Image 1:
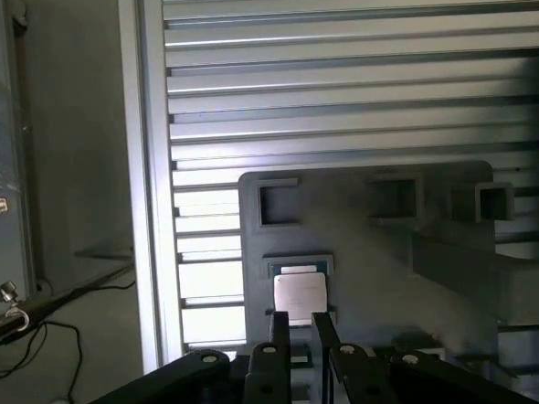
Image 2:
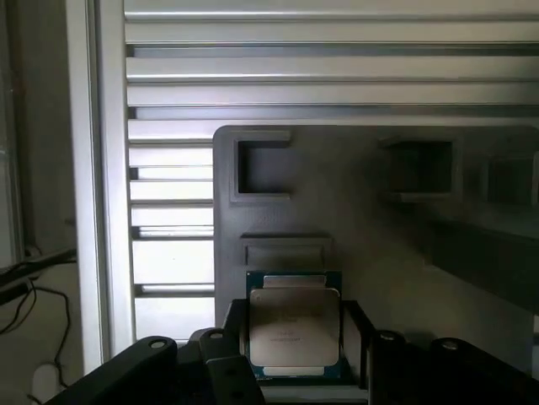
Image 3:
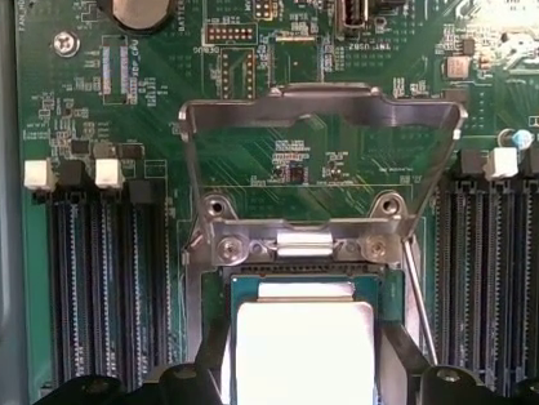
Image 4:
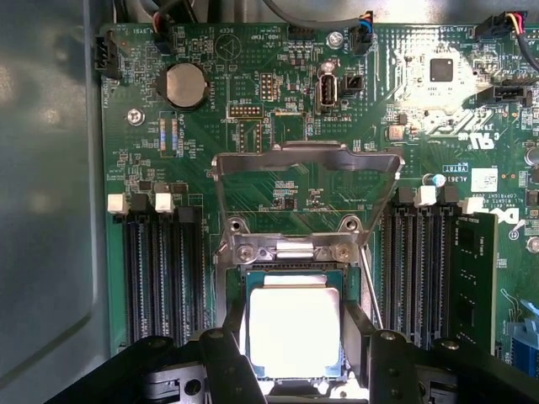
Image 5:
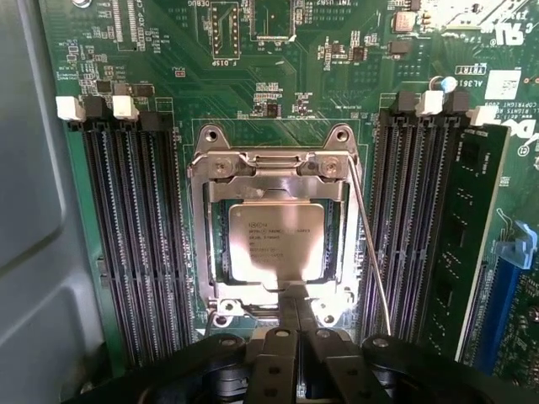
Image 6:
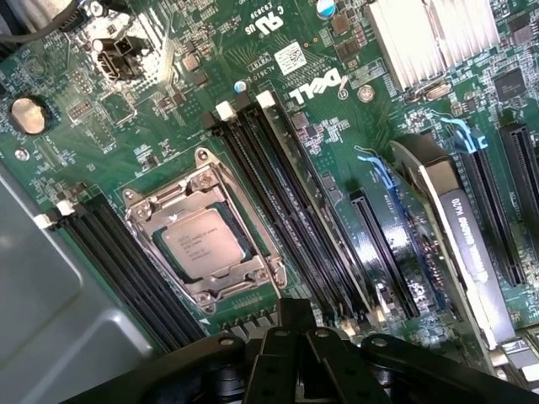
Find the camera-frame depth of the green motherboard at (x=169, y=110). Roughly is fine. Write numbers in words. Eighteen centimetres
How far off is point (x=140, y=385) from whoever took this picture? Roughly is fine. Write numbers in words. Eight centimetres
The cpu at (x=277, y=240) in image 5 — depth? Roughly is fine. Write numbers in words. Fifteen centimetres
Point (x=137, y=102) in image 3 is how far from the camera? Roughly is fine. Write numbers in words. Sixteen centimetres
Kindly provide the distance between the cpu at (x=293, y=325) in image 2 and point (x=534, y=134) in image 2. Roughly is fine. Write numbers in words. Twenty centimetres
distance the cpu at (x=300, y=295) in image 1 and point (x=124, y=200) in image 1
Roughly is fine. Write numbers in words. Ninety-seven centimetres
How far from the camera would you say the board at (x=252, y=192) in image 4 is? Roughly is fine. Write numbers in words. Sixteen centimetres
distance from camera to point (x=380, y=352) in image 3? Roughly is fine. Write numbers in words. Fifteen centimetres
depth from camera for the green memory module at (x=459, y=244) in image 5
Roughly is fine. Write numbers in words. Fourteen centimetres
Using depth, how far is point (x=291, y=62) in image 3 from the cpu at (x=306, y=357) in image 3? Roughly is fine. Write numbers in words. Nine centimetres
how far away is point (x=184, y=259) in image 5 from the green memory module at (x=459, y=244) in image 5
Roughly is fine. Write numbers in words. Twelve centimetres
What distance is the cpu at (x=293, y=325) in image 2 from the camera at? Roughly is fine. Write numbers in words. Fifteen centimetres
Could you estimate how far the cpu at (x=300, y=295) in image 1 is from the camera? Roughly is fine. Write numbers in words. Twenty-eight centimetres
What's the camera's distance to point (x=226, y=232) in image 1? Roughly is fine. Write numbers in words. Thirty-one centimetres
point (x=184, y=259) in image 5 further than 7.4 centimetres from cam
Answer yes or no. Yes
